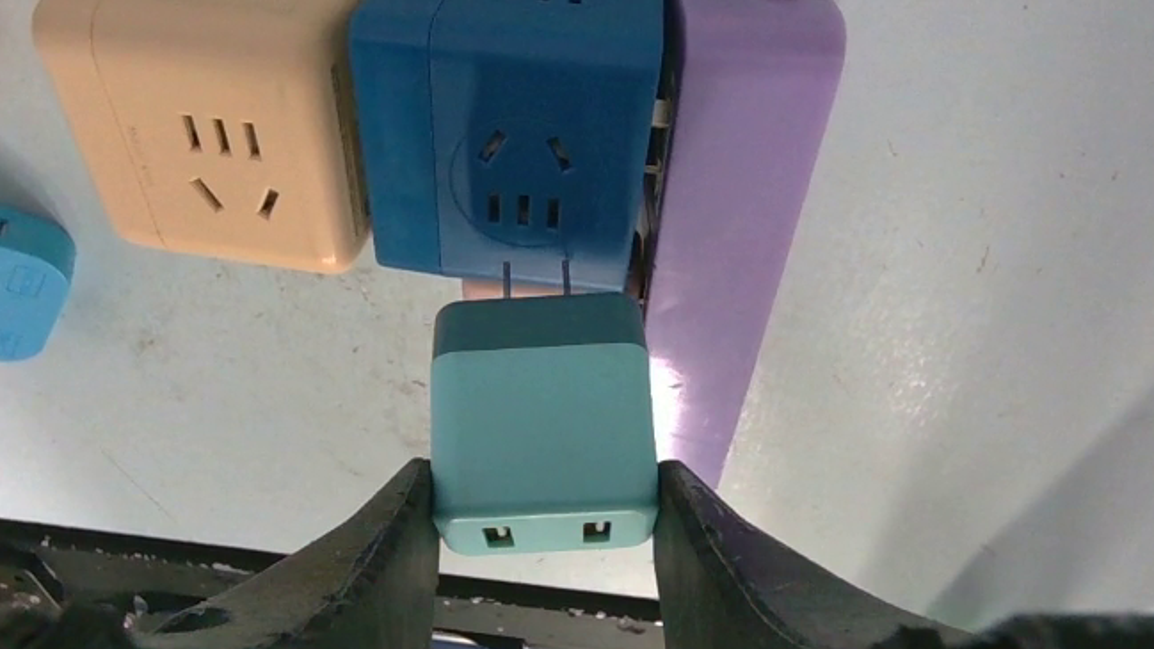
The way the teal plug adapter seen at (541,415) must go, vertically in the frame, to land at the purple power strip is up.
Since the purple power strip won't move, the teal plug adapter must go to the right in the image to meet it.
